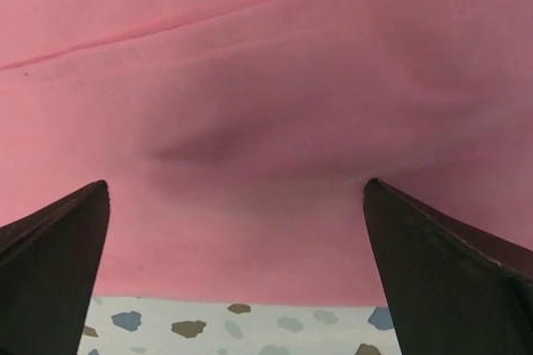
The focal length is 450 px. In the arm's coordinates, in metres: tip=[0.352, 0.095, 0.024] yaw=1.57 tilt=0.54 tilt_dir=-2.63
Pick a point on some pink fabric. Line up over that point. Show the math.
Pink fabric: pixel (234, 40)
Where the gripper would land: (248, 175)
Error right in the image ≈ -0.004 m
Error up in the image ≈ 0.049 m
Image right, in the arm's axes = (cos(yaw), sin(yaw)) = (cos(1.57), sin(1.57)) = (0.001, 1.000)
Image up, in the arm's axes = (-sin(yaw), cos(yaw)) = (-1.000, 0.001)
Move = error right × image right + error up × image up = -0.004 × (0.001, 1.000) + 0.049 × (-1.000, 0.001) = (-0.049, -0.004) m
Target = tip + move = (0.352, 0.095) + (-0.049, -0.004) = (0.303, 0.091) m
Distance to move = √((-0.049)² + (-0.004)²) = 0.049 m
Lined up already (within 0.02 m)? 0.049 ≥ 0.02, so no
